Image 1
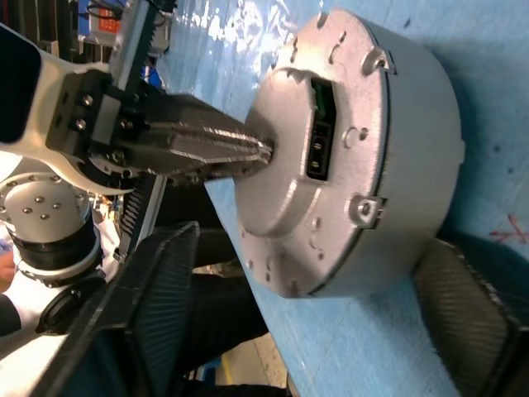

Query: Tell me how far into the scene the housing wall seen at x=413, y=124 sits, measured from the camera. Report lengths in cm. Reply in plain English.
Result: 7.6 centimetres from the camera.
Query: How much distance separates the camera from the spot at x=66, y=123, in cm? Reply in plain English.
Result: 12.5 centimetres or so.
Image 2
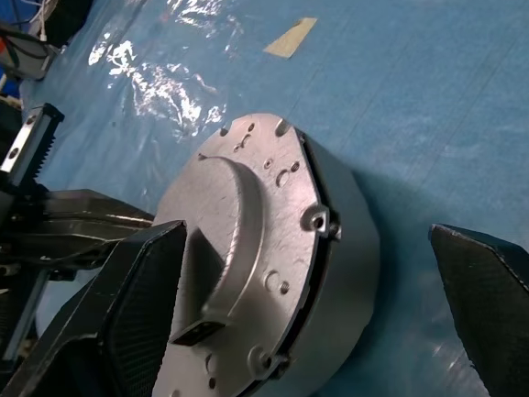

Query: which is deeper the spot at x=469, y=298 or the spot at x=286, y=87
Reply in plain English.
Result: My answer is the spot at x=286, y=87.
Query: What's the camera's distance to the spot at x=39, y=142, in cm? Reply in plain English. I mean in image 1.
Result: It's about 12.9 centimetres away.
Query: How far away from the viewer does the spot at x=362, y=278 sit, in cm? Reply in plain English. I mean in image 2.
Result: I'd estimate 9.5 centimetres.
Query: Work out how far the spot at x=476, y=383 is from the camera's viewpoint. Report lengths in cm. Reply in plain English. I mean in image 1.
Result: It's roughly 6.6 centimetres from the lens.
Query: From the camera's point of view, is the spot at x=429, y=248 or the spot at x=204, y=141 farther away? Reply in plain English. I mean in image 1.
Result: The farther one is the spot at x=204, y=141.
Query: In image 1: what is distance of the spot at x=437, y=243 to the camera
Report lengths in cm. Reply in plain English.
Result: About 8.1 centimetres from the camera.
